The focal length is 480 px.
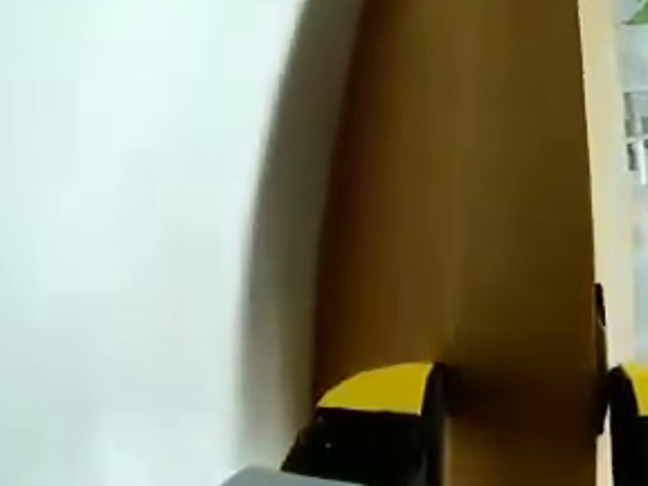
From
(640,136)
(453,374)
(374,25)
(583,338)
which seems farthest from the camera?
(640,136)

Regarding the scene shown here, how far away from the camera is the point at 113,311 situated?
0.376 ft

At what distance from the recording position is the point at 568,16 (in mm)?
118

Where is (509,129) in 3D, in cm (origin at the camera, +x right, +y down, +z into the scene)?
(5.2, -3.2, 12.3)

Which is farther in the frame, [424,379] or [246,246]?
[246,246]

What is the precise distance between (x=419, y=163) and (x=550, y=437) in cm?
8.9

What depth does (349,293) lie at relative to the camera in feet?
0.516

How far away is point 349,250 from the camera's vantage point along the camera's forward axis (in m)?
0.160

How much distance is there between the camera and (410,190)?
0.472 feet

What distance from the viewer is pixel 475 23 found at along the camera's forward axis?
14.1 cm

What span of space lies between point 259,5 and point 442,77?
6.9cm

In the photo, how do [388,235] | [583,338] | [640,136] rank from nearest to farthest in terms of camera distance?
[583,338], [388,235], [640,136]

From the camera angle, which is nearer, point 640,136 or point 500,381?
point 500,381

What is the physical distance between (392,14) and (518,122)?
0.273 feet

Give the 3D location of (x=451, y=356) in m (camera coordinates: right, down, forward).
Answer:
(0.032, 0.031, 0.122)

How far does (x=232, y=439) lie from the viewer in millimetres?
140

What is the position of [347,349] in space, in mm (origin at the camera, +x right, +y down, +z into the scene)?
(6, 35, 156)

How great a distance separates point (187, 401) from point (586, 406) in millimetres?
106

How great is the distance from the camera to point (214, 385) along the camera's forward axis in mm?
138

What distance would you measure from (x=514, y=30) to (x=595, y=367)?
105 millimetres

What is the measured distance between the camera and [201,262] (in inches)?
5.40

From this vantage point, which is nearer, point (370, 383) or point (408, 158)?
point (370, 383)

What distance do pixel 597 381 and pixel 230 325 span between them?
104 millimetres
